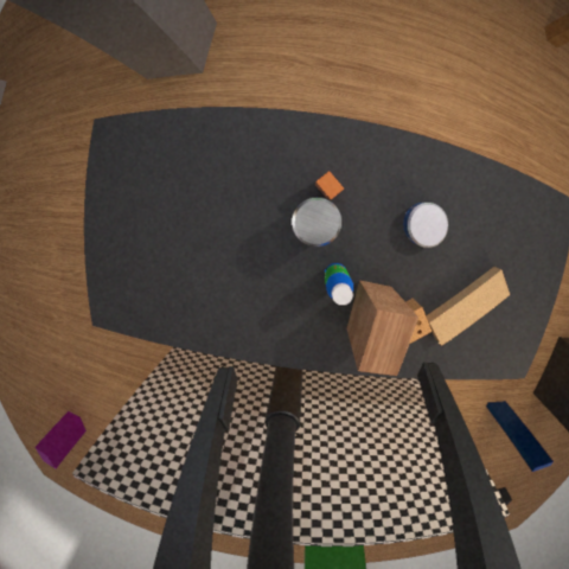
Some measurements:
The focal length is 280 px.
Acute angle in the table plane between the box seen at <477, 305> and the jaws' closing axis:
34°
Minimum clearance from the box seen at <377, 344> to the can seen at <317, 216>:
11.0 centimeters
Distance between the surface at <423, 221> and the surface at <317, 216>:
21.2 centimeters
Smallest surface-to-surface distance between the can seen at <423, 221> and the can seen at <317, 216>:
13.1 centimeters
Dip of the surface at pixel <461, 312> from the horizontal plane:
0°
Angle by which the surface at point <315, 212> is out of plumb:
90°
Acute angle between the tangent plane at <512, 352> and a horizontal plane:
0°
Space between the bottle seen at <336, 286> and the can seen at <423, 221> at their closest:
13.6 centimeters
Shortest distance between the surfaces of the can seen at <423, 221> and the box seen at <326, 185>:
13.3 centimeters
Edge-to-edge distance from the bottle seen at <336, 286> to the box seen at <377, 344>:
2.7 centimeters
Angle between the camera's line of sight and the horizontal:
73°
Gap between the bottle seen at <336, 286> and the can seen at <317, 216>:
5.4 centimeters
